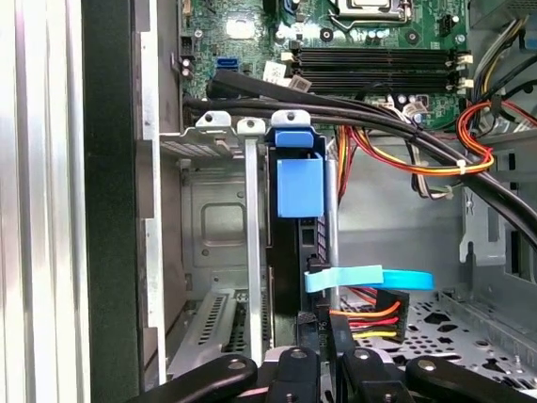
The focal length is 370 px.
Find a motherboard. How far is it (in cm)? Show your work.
Pixel: (371, 22)
Opposite edges: (181, 40), (465, 40)
Apparent span = 465 − 181 = 284 px
True span ≈ 24.5 cm
Distance = focal length × true span / apparent span = 370 × 24.5 / 284 = 31.9 cm
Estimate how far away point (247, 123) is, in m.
0.167
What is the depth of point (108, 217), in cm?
14.4
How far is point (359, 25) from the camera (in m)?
0.318
